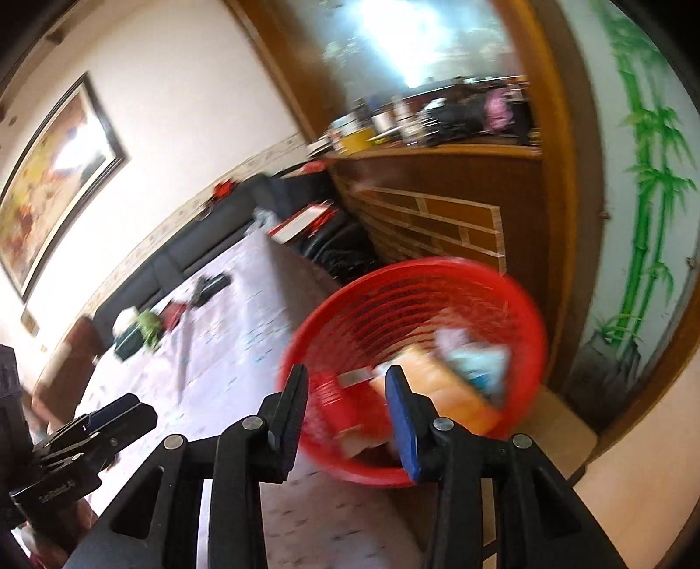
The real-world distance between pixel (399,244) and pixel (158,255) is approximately 61.6 in.
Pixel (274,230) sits 51.4 in from the camera.
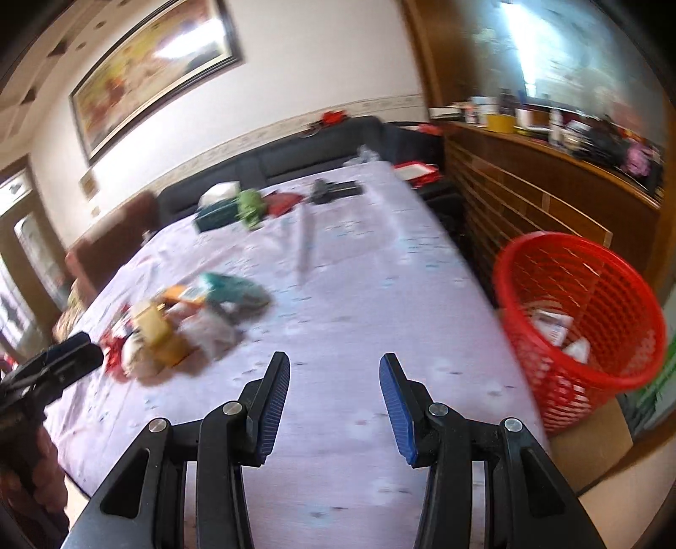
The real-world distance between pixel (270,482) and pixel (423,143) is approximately 56.1 in.
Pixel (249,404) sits 3.2 in from the camera.
